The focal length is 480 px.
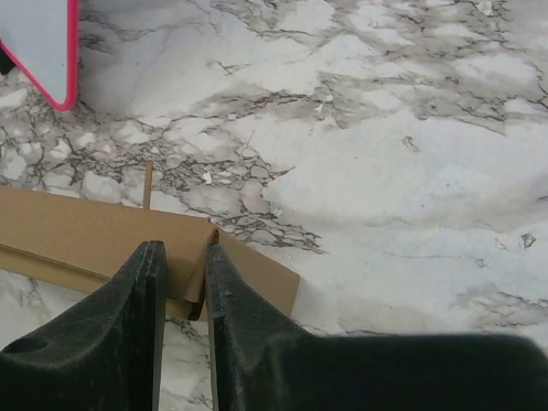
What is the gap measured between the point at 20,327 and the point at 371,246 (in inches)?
9.45

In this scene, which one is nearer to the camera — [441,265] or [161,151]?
[441,265]

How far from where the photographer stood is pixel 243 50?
1.148ft

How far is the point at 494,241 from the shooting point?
268 millimetres

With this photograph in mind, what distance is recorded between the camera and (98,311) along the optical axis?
87 mm

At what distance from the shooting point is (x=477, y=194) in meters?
0.278

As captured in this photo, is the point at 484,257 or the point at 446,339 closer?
the point at 446,339

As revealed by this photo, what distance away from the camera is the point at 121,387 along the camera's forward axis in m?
0.074

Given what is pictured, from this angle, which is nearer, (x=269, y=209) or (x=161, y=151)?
(x=269, y=209)

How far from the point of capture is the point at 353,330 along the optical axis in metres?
0.268

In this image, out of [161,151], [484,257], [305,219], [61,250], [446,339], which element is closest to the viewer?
[446,339]

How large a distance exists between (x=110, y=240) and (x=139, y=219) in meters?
0.012

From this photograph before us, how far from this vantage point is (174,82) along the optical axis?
35.4 centimetres

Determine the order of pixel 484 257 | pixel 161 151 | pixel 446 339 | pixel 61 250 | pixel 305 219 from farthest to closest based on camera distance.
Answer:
1. pixel 161 151
2. pixel 305 219
3. pixel 484 257
4. pixel 61 250
5. pixel 446 339

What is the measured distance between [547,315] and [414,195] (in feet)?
0.280

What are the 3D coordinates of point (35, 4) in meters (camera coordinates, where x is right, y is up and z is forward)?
(-0.165, 0.140, 0.307)

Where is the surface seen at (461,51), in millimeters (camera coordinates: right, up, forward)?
(114, 95, 310)

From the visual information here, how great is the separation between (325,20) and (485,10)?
9.9cm

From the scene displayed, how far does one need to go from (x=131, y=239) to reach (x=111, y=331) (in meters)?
0.087

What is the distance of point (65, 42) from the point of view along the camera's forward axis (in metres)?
0.292

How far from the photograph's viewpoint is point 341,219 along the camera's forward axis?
0.290 m

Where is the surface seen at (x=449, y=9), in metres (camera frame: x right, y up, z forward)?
(0.111, 0.126, 0.322)

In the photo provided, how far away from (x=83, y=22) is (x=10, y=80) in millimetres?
85
